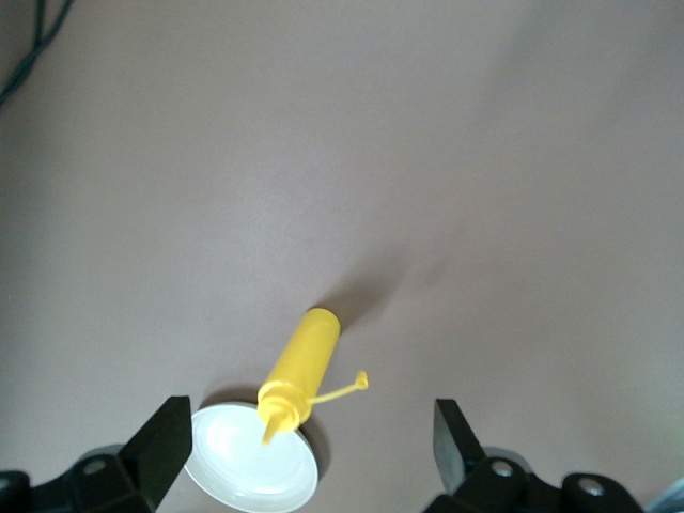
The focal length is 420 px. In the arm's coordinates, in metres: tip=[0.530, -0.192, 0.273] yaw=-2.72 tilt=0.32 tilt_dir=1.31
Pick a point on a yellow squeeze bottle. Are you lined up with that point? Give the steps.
Yellow squeeze bottle: pixel (289, 392)
Where the gripper would land: (386, 220)
Error right in the picture ≈ -0.065 m
Error up in the picture ≈ -0.113 m
Picture right, in the arm's axes = (cos(yaw), sin(yaw)) = (cos(-2.72), sin(-2.72)) = (-0.912, -0.409)
Picture up, in the arm's axes = (-sin(yaw), cos(yaw)) = (0.409, -0.912)
Move = error right × picture right + error up × picture up = -0.065 × (-0.912, -0.409) + (-0.113) × (0.409, -0.912) = (0.013, 0.130) m
Goal = tip + move = (0.530, -0.192) + (0.013, 0.130) = (0.543, -0.062) m
Length of the move = √(0.013² + 0.130²) = 0.131 m
Lined up (within 0.02 m)? 0.131 ≥ 0.02, so no
